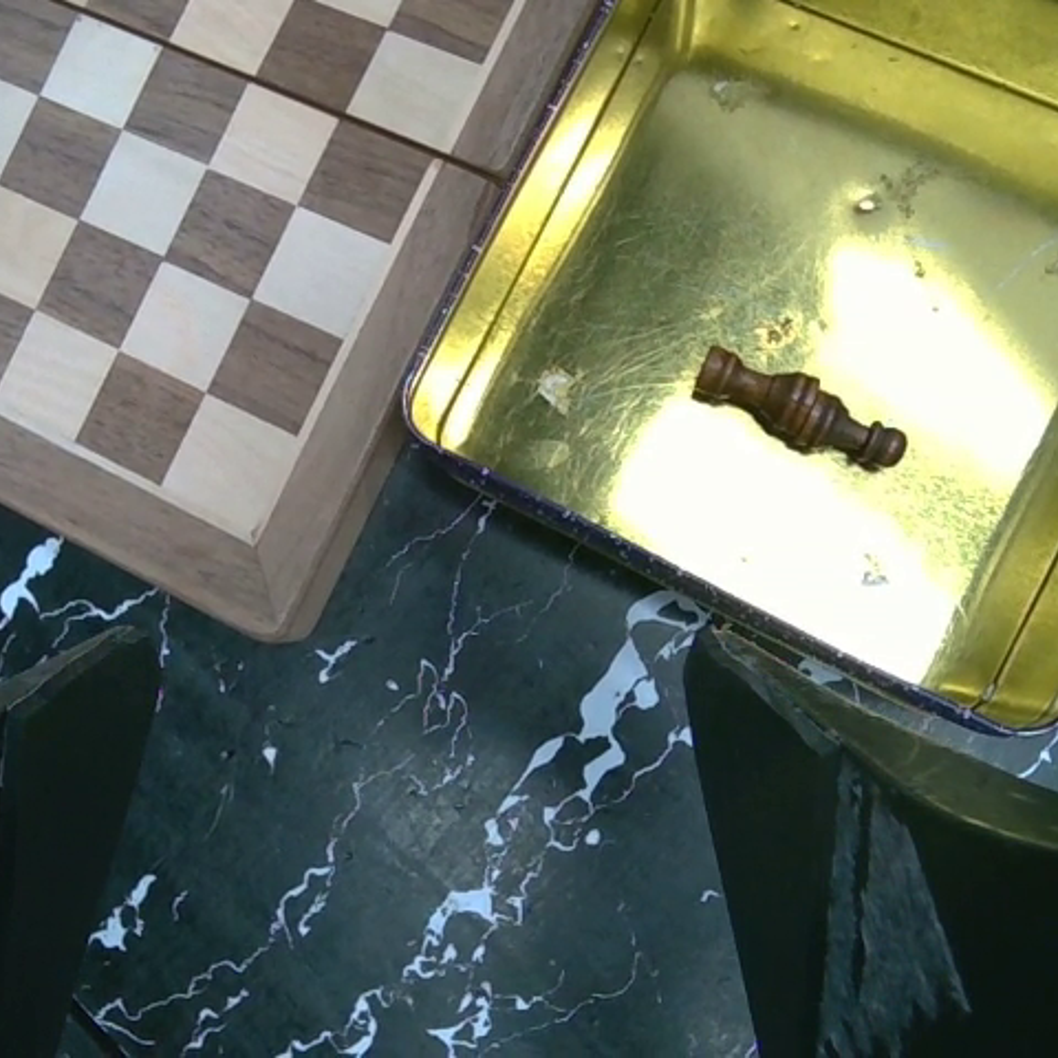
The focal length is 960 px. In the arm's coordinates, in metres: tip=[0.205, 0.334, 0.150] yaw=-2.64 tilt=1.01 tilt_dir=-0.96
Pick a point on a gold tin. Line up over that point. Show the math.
Gold tin: at (966, 203)
Going straight down, the gripper lands at: (512, 658)
Error right in the picture ≈ 0.131 m
Error up in the picture ≈ 0.125 m
Picture right, in the arm's axes = (cos(yaw), sin(yaw)) = (cos(-2.64), sin(-2.64)) = (-0.877, -0.481)
Picture up, in the arm's axes = (-sin(yaw), cos(yaw)) = (0.481, -0.877)
Move = error right * picture right + error up * picture up = 0.131 * (-0.877, -0.481) + 0.125 * (0.481, -0.877) = (-0.055, -0.173) m
Target = tip + move = (0.205, 0.334) + (-0.055, -0.173) = (0.150, 0.161) m
Length of the move = sqrt((-0.055)^2 + (-0.173)^2) = 0.182 m
Lined up before the move (within 0.02 m)? 0.182 >= 0.02, so no
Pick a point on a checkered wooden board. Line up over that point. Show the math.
Checkered wooden board: at (69, 221)
Going straight down, the gripper lands at: (512, 658)
Error right in the picture ≈ -0.127 m
Error up in the picture ≈ 0.130 m
Picture right, in the arm's axes = (cos(yaw), sin(yaw)) = (cos(-2.64), sin(-2.64)) = (-0.877, -0.481)
Picture up, in the arm's axes = (-sin(yaw), cos(yaw)) = (0.481, -0.877)
Move = error right * picture right + error up * picture up = -0.127 * (-0.877, -0.481) + 0.130 * (0.481, -0.877) = (0.174, -0.053) m
Target = tip + move = (0.205, 0.334) + (0.174, -0.053) = (0.379, 0.281) m
Length of the move = sqrt(0.174^2 + (-0.053)^2) = 0.182 m
Lined up before the move (within 0.02 m)? 0.182 >= 0.02, so no
